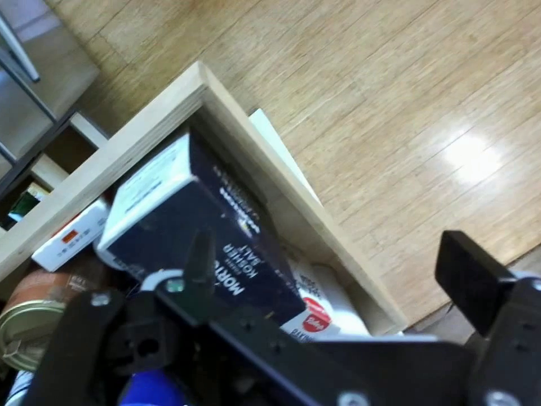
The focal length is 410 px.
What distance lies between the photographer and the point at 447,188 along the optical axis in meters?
1.984

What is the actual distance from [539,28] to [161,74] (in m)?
1.489

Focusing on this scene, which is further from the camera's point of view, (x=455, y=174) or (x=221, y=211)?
(x=455, y=174)

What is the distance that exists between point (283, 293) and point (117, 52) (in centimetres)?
139.2

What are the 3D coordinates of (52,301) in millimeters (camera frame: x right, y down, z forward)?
(-163, 74, 301)

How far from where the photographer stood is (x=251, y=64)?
155.0cm

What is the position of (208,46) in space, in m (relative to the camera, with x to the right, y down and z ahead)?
(-0.224, -0.565, 1.484)

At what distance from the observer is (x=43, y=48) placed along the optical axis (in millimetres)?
1077

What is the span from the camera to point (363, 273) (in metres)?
0.428

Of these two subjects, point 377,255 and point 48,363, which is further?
point 377,255

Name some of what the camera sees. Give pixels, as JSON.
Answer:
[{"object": "salt box", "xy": [221, 247]}]

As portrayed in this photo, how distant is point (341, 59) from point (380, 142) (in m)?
0.405

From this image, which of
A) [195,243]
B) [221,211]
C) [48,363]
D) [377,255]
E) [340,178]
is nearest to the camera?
[48,363]

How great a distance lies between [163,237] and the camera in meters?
0.245

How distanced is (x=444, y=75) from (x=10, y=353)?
5.876ft

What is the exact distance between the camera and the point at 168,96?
1.108ft

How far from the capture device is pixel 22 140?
721 millimetres

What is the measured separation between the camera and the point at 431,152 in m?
1.878
